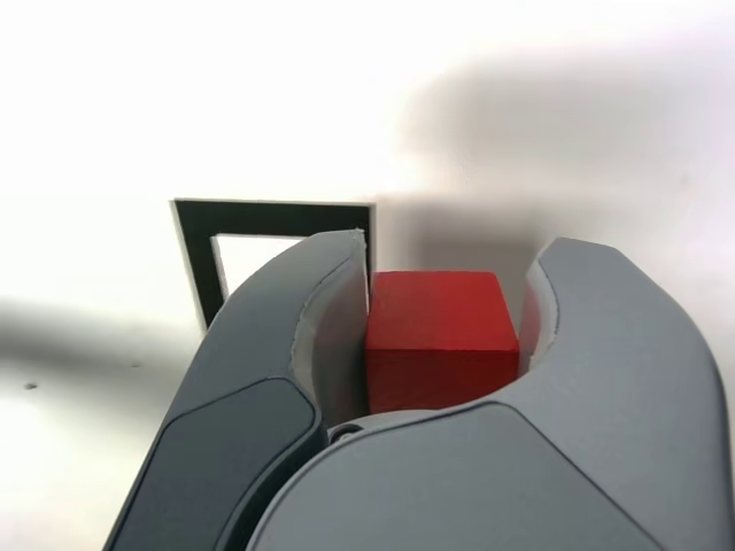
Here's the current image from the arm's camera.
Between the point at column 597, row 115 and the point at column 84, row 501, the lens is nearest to the point at column 597, row 115.
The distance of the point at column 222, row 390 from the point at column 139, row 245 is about 18.2cm.
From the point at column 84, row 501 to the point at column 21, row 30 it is 35.9cm.
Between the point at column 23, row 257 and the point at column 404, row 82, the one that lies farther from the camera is the point at column 23, row 257.
